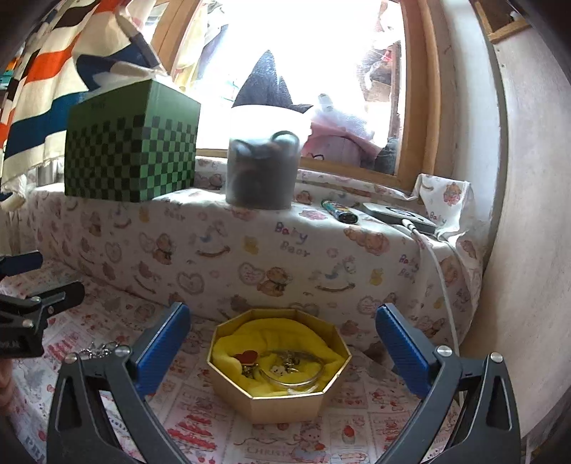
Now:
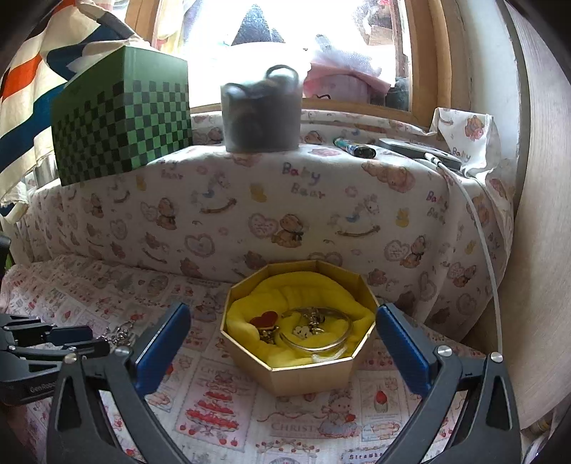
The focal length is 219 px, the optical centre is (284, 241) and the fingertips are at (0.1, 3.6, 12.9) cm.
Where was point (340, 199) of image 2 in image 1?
[322, 258]
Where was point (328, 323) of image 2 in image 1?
[302, 365]
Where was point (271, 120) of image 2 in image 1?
[270, 180]
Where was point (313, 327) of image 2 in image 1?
[289, 367]
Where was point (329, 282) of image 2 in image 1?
[305, 330]
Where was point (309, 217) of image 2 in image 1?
[294, 271]
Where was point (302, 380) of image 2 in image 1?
[278, 410]
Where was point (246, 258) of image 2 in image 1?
[231, 301]
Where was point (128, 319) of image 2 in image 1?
[114, 338]
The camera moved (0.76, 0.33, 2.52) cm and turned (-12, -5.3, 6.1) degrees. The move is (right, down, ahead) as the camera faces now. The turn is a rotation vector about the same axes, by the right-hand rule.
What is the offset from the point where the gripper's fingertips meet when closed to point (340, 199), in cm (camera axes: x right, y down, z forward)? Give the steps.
Match in image 1: (322, 258)
Lens distortion: small
With the camera's turn undone = (322, 258) rotated by (12, 5.3, -6.1) degrees = (343, 206)
Disparity in y = 206 − 199 = 7 px, too small to triangulate
Estimated depth ≈ 17.1 cm
Right of the camera ≈ 4.6 cm
Down from the camera ≈ -3.4 cm
Offset = (right, down, depth) − fingertips = (4.6, -3.4, 17.1) − (0.1, 3.6, 12.9) = (4.5, -7.0, 4.2) cm
Between the fingers? no
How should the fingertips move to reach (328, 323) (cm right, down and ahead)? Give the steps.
Match in image 1: (302, 365)
Lens distortion: too large to triangulate
Estimated depth ≈ 17.0 cm
Right of the camera ≈ 3.7 cm
Down from the camera ≈ 6.8 cm
Offset = (right, down, depth) − fingertips = (3.7, 6.8, 17.0) − (0.1, 3.6, 12.9) = (3.6, 3.2, 4.1) cm
Between the fingers? no
